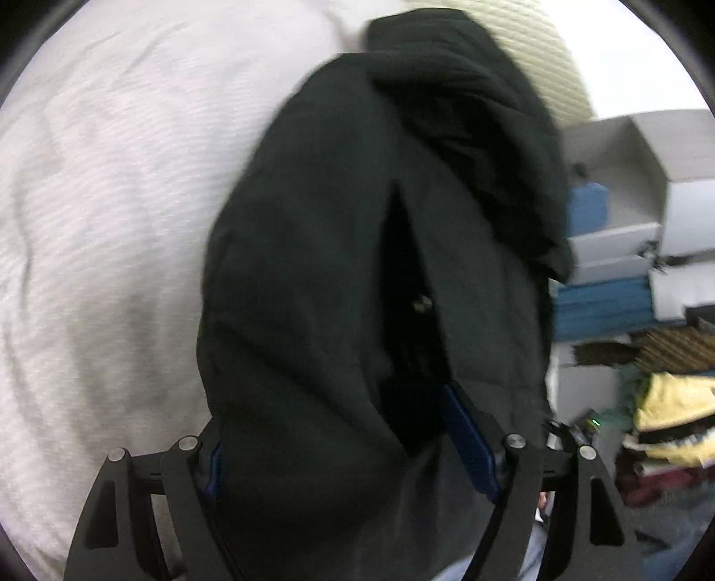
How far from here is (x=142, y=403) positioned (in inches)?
3.53

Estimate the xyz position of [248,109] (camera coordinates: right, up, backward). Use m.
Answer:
(-0.069, 0.131, -0.133)

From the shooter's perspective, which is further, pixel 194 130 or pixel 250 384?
pixel 194 130

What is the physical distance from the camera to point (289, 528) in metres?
0.075

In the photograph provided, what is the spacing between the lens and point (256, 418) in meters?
0.088

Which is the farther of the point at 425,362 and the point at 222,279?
the point at 425,362

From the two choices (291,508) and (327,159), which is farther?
(327,159)

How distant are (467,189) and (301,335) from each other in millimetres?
229

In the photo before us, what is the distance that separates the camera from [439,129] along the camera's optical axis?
18.2 centimetres

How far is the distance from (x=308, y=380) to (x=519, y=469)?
75 millimetres

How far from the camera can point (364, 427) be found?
98mm

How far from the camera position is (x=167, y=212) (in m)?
0.104

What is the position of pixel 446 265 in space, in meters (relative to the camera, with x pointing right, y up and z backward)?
(0.063, 0.031, -0.178)

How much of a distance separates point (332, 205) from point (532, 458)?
0.389 feet

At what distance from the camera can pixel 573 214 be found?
3.000ft

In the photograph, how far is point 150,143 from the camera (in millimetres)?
94

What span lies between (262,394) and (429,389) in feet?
0.233

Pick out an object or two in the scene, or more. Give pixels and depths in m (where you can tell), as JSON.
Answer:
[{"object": "cream quilted headboard", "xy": [536, 48]}, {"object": "black padded jacket", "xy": [322, 250], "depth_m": 0.103}, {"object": "white textured bedcover", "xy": [103, 214]}]
